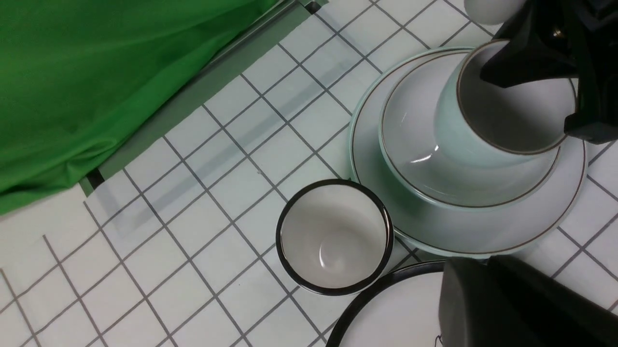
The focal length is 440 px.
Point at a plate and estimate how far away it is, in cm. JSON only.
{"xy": [451, 233], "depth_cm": 33.1}
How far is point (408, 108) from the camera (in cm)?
34.4
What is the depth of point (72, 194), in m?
0.411
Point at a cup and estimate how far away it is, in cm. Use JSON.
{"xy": [333, 225], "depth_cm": 33.5}
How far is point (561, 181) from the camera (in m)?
0.327
